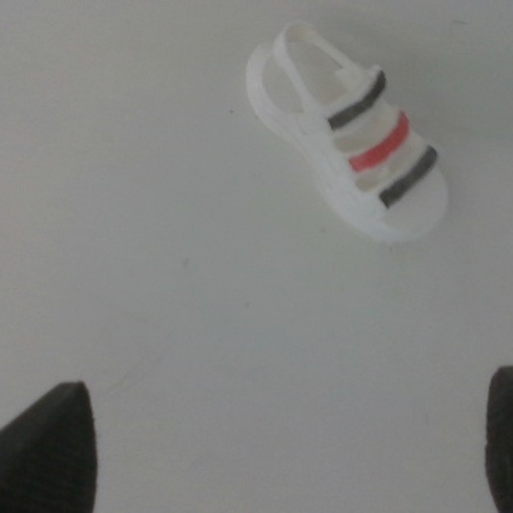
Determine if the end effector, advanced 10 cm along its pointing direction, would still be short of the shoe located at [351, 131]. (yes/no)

Yes.

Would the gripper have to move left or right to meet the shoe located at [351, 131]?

Right.

